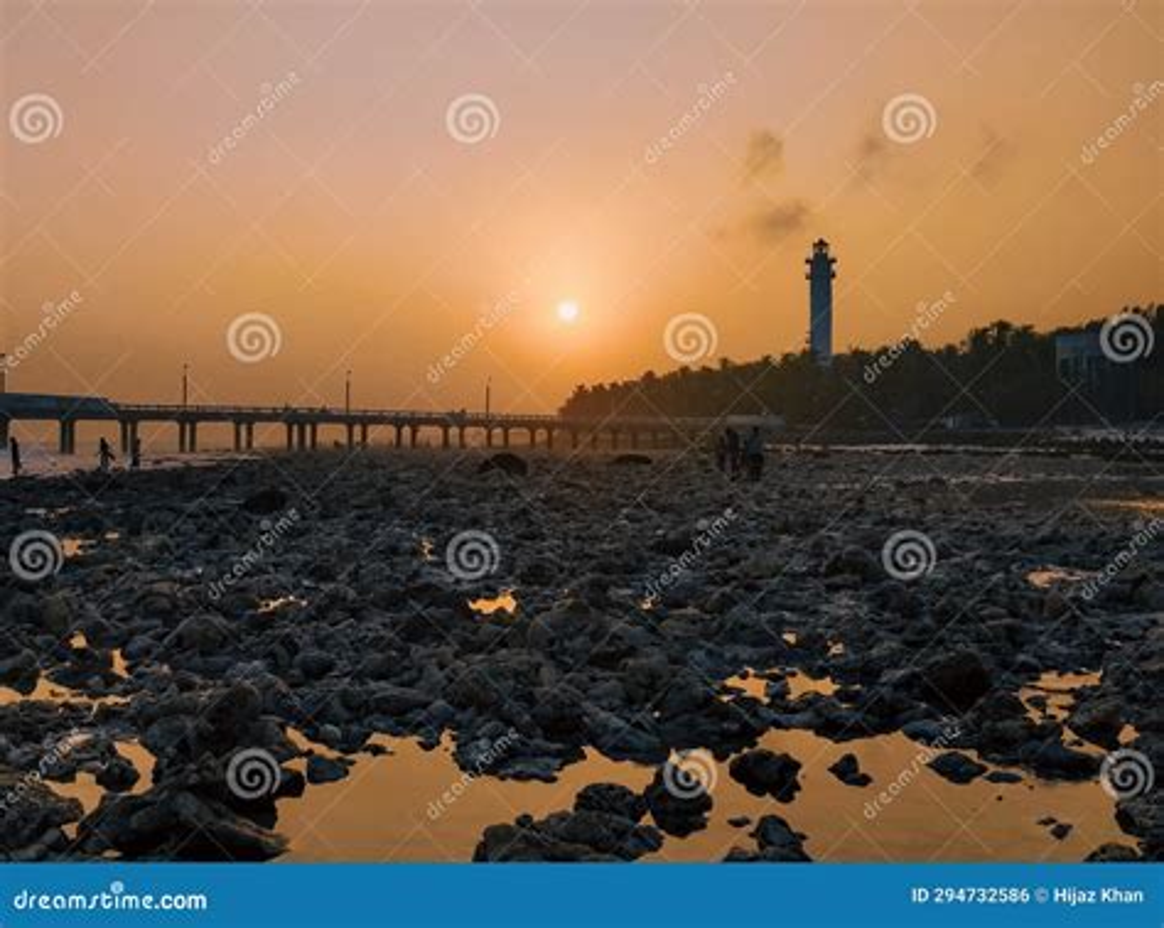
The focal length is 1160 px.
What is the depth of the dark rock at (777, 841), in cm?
630.1
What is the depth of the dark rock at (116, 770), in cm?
719.5
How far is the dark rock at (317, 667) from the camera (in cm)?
974.2
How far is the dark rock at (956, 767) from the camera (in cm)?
755.5
